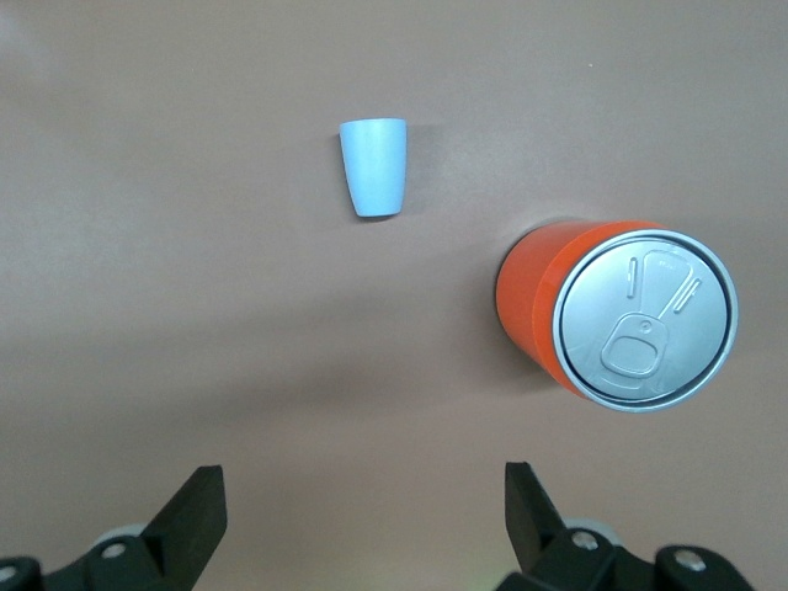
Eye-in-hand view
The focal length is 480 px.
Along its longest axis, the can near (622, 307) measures 24.6 cm.
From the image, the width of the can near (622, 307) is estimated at 16.8 cm.
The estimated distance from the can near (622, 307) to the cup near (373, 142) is 31.0 cm.
